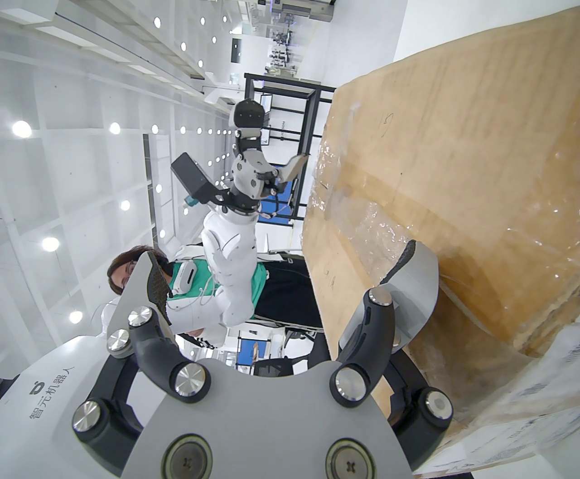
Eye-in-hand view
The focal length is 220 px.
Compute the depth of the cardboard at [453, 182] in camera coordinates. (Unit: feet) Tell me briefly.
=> 0.3 ft, roughly.
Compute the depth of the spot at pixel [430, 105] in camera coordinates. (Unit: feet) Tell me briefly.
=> 0.4 ft, roughly.
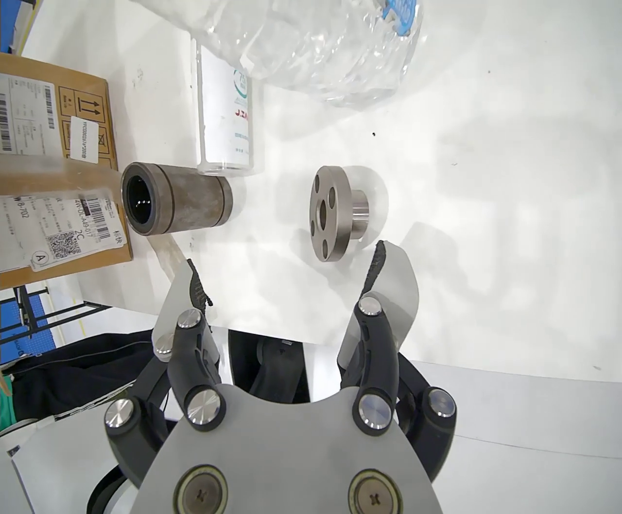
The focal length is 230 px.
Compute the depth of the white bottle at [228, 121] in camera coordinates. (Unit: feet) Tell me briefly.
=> 0.5 ft, roughly.
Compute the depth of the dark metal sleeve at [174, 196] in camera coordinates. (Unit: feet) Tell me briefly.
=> 0.5 ft, roughly.
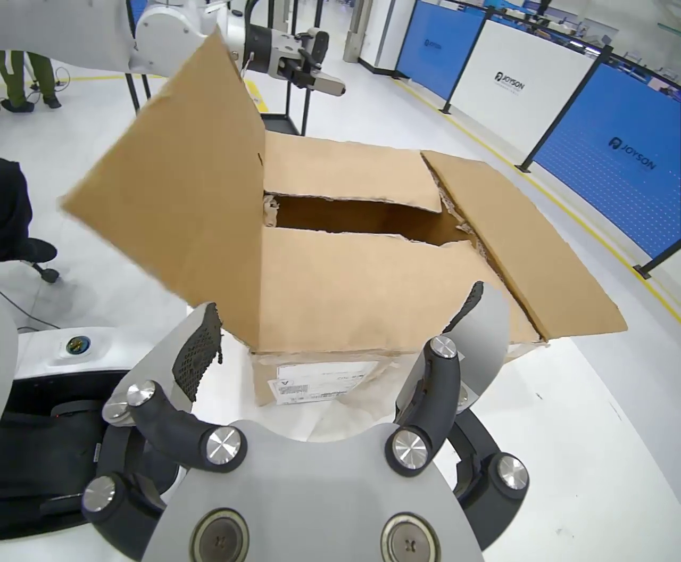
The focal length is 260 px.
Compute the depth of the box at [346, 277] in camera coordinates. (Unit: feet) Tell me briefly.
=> 0.7 ft, roughly.
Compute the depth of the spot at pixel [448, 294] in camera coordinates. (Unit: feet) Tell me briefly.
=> 0.7 ft, roughly.
